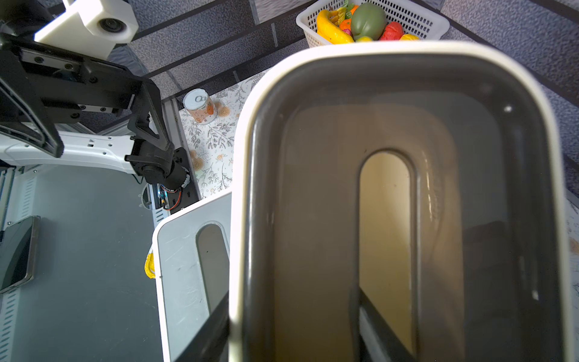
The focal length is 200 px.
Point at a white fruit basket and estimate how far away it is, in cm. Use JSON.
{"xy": [423, 23], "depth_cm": 55.5}
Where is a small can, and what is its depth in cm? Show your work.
Location: (197, 103)
Opposite edges: (190, 91), (209, 122)
Size in the image = sqrt((209 - 190)**2 + (122 - 91)**2) = 36 px
Physical size ~ 10.2 cm
Depth = focal length * physical size / size in the image = 200 * 10.2 / 36 = 56.7 cm
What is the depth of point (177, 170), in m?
0.505
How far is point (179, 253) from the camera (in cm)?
22.3
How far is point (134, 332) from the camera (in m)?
0.412
